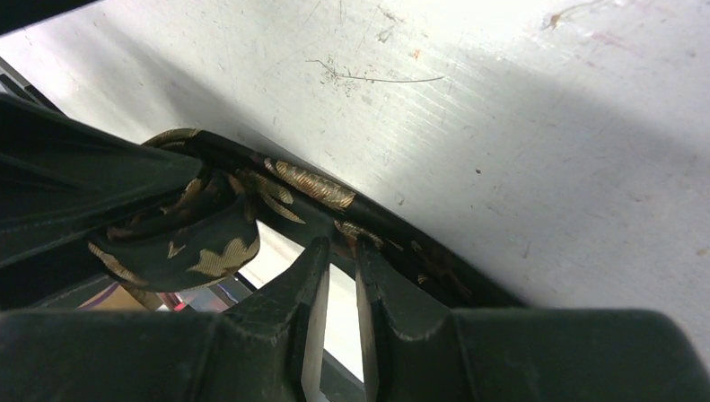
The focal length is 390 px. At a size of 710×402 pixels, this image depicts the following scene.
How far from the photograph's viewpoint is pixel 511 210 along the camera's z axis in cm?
9.6

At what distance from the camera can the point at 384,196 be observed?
12.6 centimetres

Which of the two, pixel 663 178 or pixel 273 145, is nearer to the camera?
pixel 663 178

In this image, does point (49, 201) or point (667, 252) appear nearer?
point (667, 252)

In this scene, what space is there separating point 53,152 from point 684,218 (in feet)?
0.61

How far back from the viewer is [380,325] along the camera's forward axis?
0.218 ft

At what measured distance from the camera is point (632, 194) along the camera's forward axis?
74 millimetres

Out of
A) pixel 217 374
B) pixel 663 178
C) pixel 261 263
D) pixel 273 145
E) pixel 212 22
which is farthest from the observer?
pixel 261 263

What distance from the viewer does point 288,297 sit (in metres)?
0.09

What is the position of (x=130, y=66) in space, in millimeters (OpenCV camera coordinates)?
(-116, -70, 198)

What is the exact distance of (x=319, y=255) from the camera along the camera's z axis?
119 millimetres

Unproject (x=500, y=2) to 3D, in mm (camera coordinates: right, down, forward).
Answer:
(25, -35, 67)

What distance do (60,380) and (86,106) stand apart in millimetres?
363

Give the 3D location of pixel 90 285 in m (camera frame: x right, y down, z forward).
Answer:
(-0.100, 0.032, 0.145)

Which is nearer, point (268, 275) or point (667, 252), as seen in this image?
point (667, 252)

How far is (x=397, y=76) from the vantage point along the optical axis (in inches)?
3.64

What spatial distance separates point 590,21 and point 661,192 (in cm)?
3.4

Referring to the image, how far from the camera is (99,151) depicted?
14.4cm

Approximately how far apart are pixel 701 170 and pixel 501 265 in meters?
0.05

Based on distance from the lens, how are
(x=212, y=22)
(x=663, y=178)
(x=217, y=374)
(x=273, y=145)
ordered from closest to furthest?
(x=217, y=374) < (x=663, y=178) < (x=212, y=22) < (x=273, y=145)

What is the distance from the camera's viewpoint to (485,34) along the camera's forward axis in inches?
2.87

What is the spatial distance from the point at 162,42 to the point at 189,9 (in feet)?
0.12
